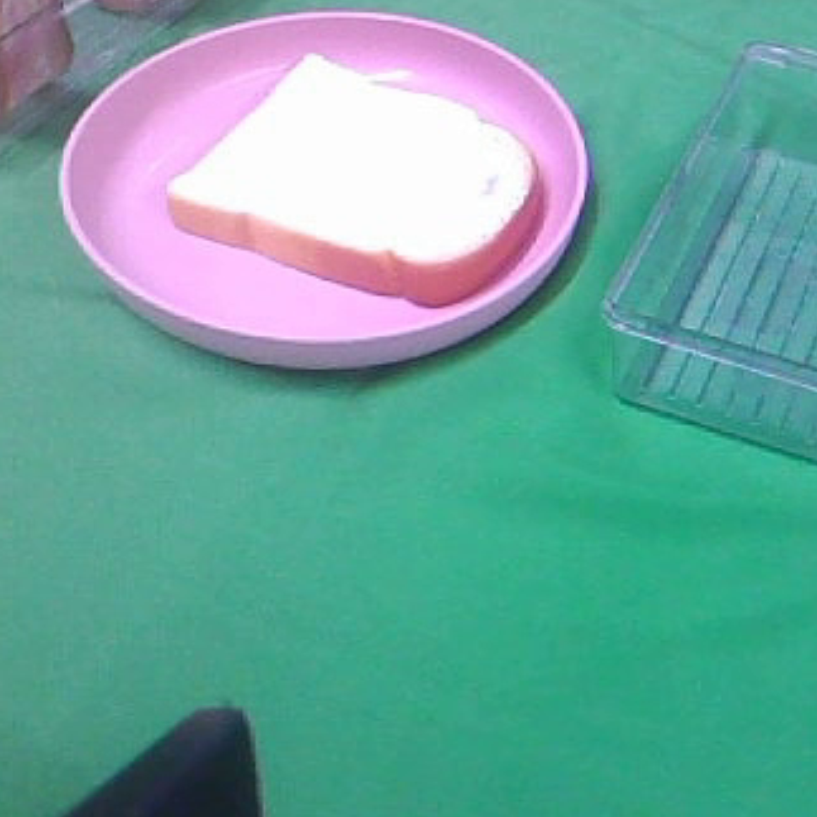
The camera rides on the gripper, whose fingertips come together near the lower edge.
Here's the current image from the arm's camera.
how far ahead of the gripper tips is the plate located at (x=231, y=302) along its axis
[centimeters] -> 37.8 cm.
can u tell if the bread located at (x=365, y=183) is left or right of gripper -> Left.
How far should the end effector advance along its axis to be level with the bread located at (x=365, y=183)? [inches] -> 15.9 in.
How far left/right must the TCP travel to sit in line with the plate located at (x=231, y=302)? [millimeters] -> Left 134 mm.
